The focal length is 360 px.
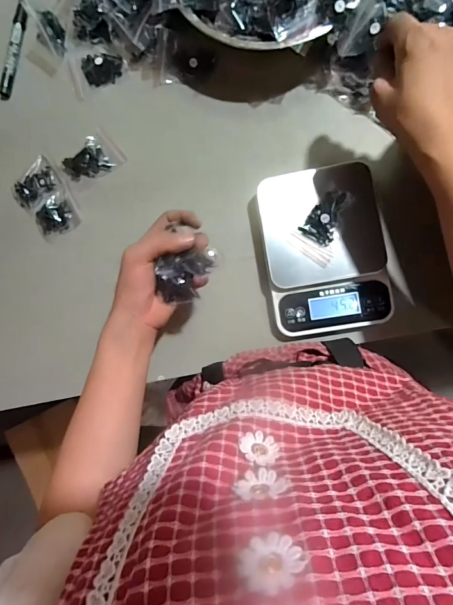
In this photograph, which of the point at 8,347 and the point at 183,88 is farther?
the point at 8,347

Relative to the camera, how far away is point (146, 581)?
0.529 feet

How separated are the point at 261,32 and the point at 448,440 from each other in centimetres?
44.4

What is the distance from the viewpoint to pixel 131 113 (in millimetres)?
493

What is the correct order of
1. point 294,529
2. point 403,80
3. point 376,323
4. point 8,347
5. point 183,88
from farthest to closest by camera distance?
point 8,347, point 183,88, point 376,323, point 403,80, point 294,529

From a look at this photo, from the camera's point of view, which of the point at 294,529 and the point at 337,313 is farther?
the point at 337,313

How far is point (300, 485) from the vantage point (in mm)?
199

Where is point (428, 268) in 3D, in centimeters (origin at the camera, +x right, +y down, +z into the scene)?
(25.5, -4.3, 45.0)

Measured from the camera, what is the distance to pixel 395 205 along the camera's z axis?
457 mm

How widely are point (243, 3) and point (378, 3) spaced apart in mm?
153

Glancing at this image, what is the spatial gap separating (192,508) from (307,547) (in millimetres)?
63

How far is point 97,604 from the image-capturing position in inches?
6.55

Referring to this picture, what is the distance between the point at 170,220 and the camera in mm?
396

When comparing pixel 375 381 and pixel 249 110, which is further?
pixel 249 110

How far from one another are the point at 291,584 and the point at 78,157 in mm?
516

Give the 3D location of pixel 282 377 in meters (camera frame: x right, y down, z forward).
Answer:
(0.046, 0.061, 0.292)

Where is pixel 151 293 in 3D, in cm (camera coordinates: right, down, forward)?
(-7.8, -1.0, 37.1)

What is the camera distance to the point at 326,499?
18.6 cm

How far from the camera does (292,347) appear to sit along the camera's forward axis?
407 mm

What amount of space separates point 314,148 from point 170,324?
301mm

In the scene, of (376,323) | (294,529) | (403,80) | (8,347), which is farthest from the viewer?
(8,347)

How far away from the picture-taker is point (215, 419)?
25.8 cm

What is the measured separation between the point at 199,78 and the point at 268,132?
0.392 ft
